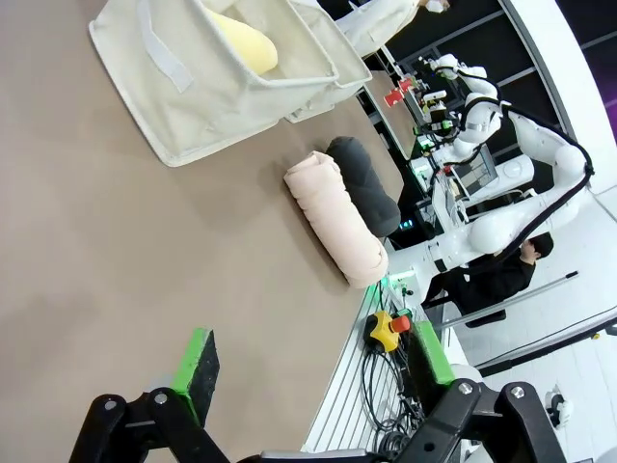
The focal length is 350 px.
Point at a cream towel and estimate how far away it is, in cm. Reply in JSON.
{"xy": [337, 217], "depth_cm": 49.7}
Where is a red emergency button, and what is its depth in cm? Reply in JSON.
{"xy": [386, 328], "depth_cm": 81.2}
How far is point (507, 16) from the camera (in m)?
3.357
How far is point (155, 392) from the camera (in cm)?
9.7
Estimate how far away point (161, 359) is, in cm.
25.4
